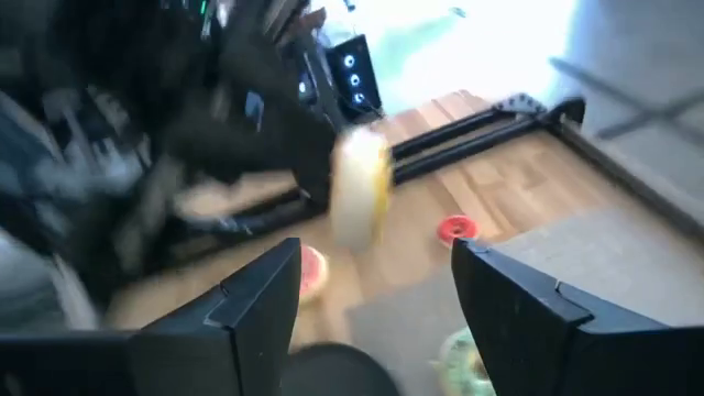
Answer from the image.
1. Tell me the distance from the viewpoint to pixel (549, 138). (Unit: cm) Return JSON.
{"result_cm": 55.2}
2. Based on this photo, what's the distance between pixel (130, 91) and pixel (549, 138)? (Unit: cm) Return JSON.
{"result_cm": 57.3}
3. Calculate the distance from pixel (674, 62) to pixel (586, 188). (Unit: cm) Return JSON.
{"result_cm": 212.6}
4. Do you think pixel (217, 48) or pixel (674, 62) is closer to the camera? Return JSON.
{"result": "pixel (217, 48)"}
5. Tell me the distance from the viewpoint to pixel (312, 342). (Unit: cm) Return JSON.
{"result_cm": 40.6}
6. Tell me if pixel (130, 91) is nearer to the camera than 6 cm. Return JSON.
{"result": false}
7. Based on this photo, what's the distance between pixel (312, 342) and pixel (339, 163)? (Unit: cm) Return JSON.
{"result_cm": 33.0}
